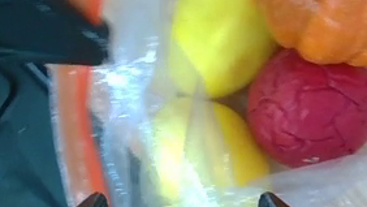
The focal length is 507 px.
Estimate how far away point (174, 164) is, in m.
0.256
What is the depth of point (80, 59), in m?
0.161
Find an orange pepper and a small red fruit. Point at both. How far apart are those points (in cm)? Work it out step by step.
Orange pepper: pixel (336, 7), depth ≈ 22.5 cm
Small red fruit: pixel (312, 107), depth ≈ 24.1 cm
Offset in the image plane ≈ 4.4 cm
Depth offset = 24.1 - 22.5 = 1.6 cm
Straight-line distance = √(offset in the image plane² + depth offset²) = √(4.4² + 1.6²) = 4.7 cm
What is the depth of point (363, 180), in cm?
29.0
